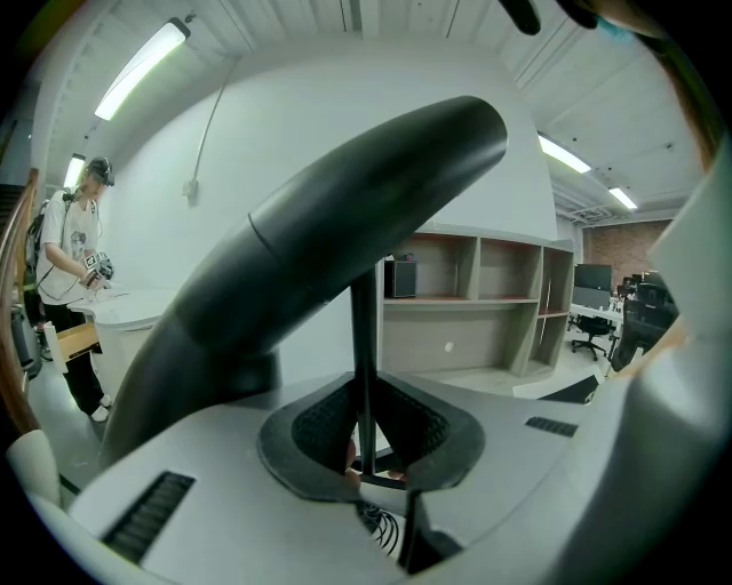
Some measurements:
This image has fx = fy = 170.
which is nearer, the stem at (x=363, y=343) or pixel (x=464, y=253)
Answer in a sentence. Of the stem at (x=363, y=343) and pixel (x=464, y=253), the camera is closer to the stem at (x=363, y=343).
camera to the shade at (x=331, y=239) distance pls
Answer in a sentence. By my estimate, the shade at (x=331, y=239) is 6.6 cm from the camera.
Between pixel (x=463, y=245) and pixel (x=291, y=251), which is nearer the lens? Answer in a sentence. Of the two, pixel (x=291, y=251) and pixel (x=463, y=245), the one nearest the camera is pixel (x=291, y=251).
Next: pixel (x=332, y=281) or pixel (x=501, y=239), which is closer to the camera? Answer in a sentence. Comparing pixel (x=332, y=281) and pixel (x=501, y=239), the smaller distance from the camera belongs to pixel (x=332, y=281).
